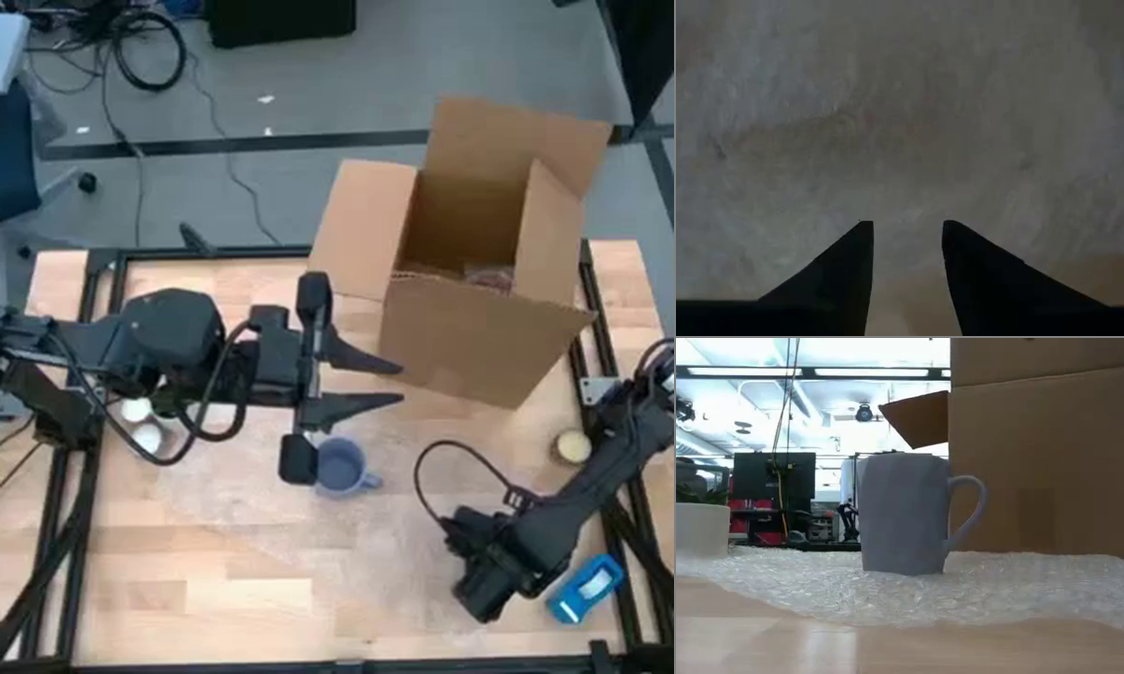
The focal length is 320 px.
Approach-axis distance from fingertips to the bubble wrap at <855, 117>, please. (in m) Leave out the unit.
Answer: 0.034
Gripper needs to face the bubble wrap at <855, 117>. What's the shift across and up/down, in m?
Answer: left: 0.020; up: 0.033
